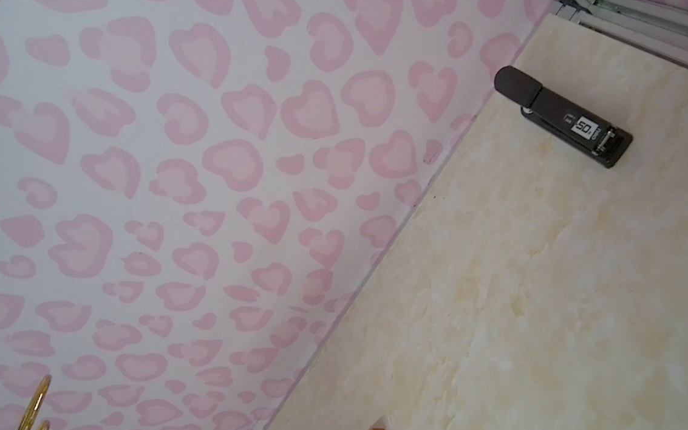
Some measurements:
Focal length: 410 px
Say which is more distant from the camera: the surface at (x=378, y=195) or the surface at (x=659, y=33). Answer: surface at (x=378, y=195)
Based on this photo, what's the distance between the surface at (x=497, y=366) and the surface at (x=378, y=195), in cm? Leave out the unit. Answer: 31.3
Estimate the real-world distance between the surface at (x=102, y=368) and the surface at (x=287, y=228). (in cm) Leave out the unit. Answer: 38.0
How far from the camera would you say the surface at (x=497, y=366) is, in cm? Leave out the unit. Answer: 37.3
